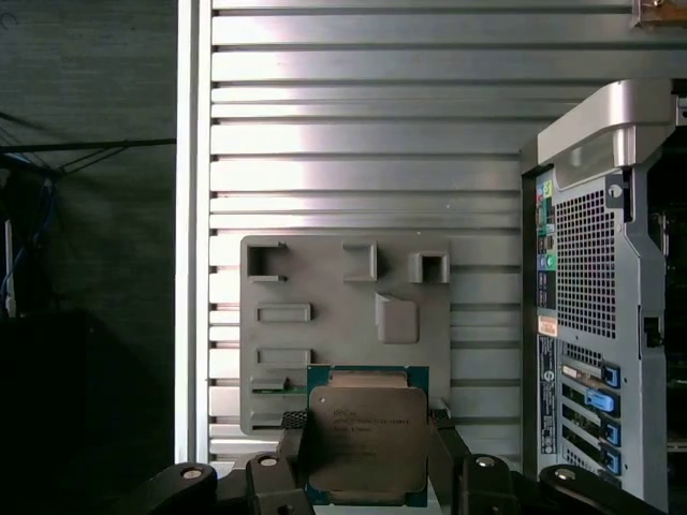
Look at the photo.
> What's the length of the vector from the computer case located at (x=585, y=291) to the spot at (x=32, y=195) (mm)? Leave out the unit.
1493
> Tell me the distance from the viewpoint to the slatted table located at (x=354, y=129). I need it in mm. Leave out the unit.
454
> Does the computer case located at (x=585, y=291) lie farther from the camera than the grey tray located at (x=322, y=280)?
No
